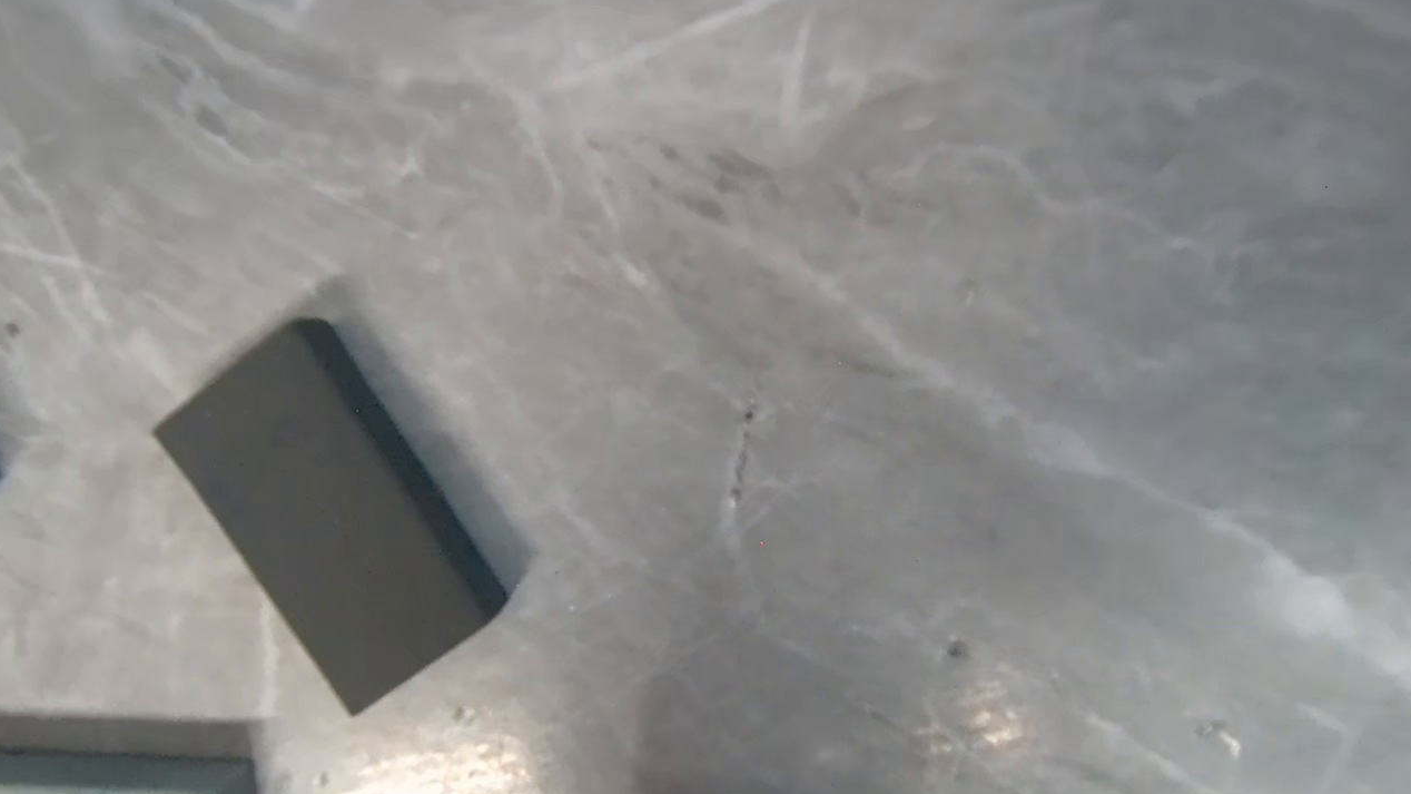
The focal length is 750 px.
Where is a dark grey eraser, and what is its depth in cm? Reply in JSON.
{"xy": [287, 445], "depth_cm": 9.8}
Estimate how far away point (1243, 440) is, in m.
0.104
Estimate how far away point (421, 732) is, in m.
0.113
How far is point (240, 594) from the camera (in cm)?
11.1
